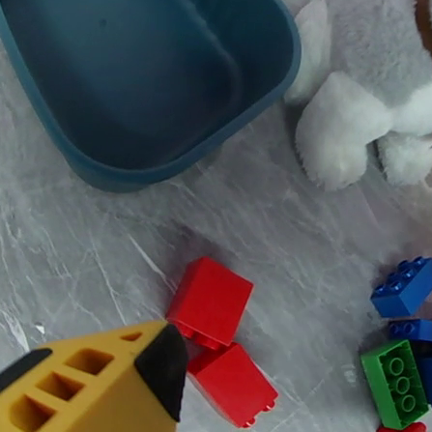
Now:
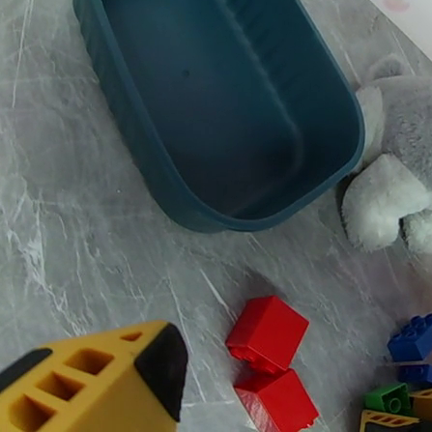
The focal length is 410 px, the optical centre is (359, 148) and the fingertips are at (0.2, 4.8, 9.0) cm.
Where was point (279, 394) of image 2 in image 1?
[224, 374]
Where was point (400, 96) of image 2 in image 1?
[346, 2]
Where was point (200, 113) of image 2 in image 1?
[118, 61]
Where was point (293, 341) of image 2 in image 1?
[235, 309]
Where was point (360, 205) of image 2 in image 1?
[313, 136]
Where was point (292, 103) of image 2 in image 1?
[224, 31]
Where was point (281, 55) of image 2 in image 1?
out of view
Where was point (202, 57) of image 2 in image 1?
[120, 3]
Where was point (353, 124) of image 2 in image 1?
[286, 40]
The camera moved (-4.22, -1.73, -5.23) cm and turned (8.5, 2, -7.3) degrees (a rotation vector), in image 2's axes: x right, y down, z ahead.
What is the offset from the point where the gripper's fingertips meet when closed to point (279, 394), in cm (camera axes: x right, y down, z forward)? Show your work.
Match in image 1: (224, 374)
Lens distortion: too large to triangulate
Depth by eye ≈ 20.4 cm
Right of the camera ≈ -4.8 cm
Down from the camera ≈ 14.6 cm
From the fingertips = (right, down, depth) - fingertips = (-4.8, 14.6, 20.4) - (0.2, 4.8, 9.0) = (-5.0, 9.8, 11.4) cm
Would closing now pinch that exact spot? no
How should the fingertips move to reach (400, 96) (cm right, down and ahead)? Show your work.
Match in image 1: (346, 2)
Lens distortion: small
Corrected for the turn = (346, 2) rotated by (-8.5, -2, 7.3) degrees = (347, 66)
Disparity in x = 347 - 400 = -53 px
Pixels from centre = 347 - 359 = -12 px
Depth = (focal length · move right - pixels from centre · move ahead) / disparity = (410 · (-4.22) - (-12) · (-5.23)) / (-53) = (-1730.2 - 62.76) / (-53) = -1792.96 / (-53) = 33.8 cm
Right of the camera = (x - centre x) · depth / focal length = (400 - 359) · 33.8 / 410 = 3.4 cm
Down from the camera = (y - centre y) · depth / focal length = (96 - 148) · 33.8 / 410 = -4.3 cm
From the fingertips = (right, down, depth) - fingertips = (3.4, -4.3, 33.8) - (0.2, 4.8, 9.0) = (3.2, -9.1, 24.8) cm
Would closing now pinch that exact spot? no
